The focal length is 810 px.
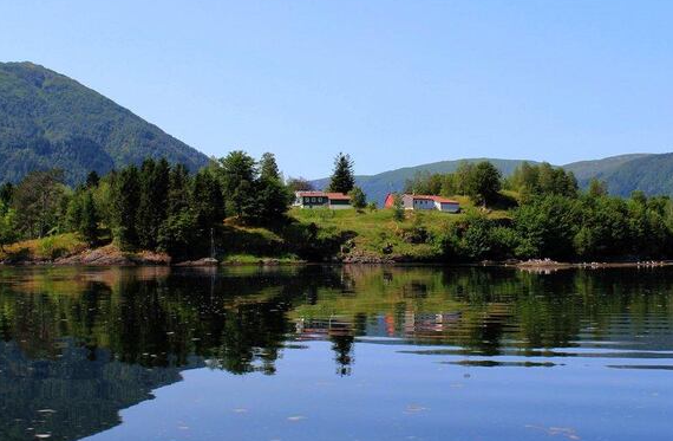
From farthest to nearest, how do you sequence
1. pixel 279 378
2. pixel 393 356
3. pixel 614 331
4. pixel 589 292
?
pixel 589 292
pixel 614 331
pixel 393 356
pixel 279 378

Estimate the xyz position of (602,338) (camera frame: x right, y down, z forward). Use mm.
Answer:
(12127, 5378, 37260)

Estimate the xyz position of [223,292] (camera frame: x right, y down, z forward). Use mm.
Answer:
(-10143, 6480, 73462)

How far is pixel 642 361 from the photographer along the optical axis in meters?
30.3

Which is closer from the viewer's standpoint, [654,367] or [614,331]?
[654,367]

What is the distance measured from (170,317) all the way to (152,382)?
22.5 meters

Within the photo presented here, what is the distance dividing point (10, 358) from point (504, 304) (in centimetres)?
3646

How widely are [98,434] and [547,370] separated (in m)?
15.4

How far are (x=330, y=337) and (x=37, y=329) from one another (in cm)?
1498

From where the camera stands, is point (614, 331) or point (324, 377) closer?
point (324, 377)

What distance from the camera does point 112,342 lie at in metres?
35.5

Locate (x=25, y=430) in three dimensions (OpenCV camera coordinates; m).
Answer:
(-7.39, 4.99, 19.49)

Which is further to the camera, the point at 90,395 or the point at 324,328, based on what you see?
the point at 324,328

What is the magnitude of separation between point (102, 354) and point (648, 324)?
1119 inches

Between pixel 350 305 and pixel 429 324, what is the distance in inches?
601

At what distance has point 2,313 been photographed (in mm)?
50338

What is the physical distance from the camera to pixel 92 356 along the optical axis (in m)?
31.2

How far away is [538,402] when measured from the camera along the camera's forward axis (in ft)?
74.0

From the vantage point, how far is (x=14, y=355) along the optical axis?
31612 millimetres

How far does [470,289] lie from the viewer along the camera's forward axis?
261 ft

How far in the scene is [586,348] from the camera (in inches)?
1336

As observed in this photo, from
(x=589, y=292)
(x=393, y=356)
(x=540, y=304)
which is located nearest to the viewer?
(x=393, y=356)

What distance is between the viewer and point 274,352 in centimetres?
3269
